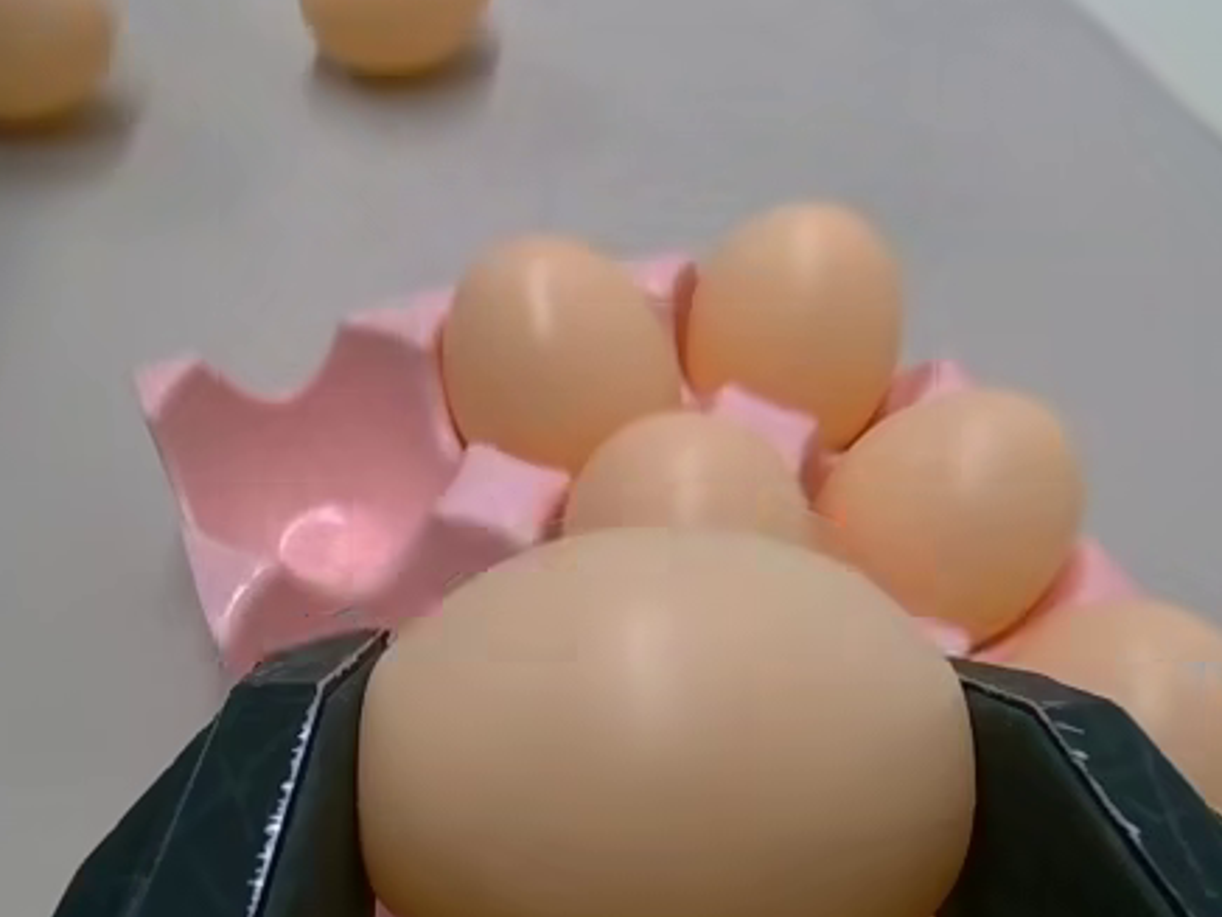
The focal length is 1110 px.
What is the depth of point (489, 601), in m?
0.09
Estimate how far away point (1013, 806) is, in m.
0.08
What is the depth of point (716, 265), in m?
0.20
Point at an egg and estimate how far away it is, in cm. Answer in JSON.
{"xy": [668, 764], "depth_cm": 7.4}
